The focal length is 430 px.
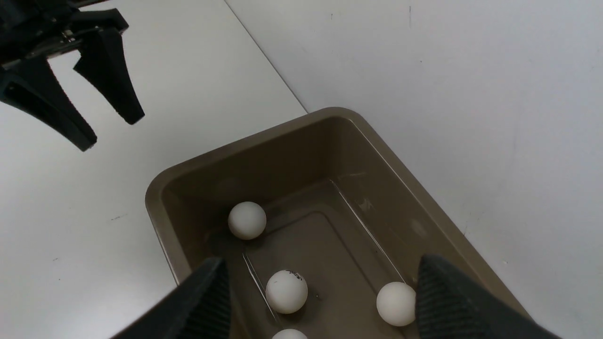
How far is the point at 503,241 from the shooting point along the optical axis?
336 millimetres

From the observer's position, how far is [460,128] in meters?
0.326

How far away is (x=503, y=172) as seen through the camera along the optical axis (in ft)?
1.000

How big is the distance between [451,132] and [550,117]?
8.9cm

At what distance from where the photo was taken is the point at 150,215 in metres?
0.375

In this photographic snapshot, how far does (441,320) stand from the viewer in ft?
0.331

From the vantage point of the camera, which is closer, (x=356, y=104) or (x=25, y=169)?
(x=356, y=104)

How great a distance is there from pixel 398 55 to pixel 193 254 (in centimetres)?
24.9

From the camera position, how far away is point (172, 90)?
0.587m

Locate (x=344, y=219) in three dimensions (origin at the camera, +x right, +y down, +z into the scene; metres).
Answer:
(0.038, 0.048, 0.482)

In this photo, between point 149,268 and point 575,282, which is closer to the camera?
point 575,282

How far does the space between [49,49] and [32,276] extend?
238 mm

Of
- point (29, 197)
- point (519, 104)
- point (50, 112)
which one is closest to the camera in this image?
point (519, 104)

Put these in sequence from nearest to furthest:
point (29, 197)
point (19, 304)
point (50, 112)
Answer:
point (50, 112)
point (19, 304)
point (29, 197)

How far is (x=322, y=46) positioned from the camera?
18.47 inches

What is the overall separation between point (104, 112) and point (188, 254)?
0.294 meters

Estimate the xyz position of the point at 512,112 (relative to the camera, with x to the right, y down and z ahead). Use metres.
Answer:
(0.130, -0.042, 0.275)

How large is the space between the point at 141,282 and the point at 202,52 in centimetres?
35.4

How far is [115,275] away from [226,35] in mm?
395

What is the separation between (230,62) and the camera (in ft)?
2.049

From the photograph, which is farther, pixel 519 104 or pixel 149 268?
pixel 149 268

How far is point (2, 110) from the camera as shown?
0.548 metres

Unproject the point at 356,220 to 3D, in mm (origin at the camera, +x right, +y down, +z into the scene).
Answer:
(52, 49, 482)
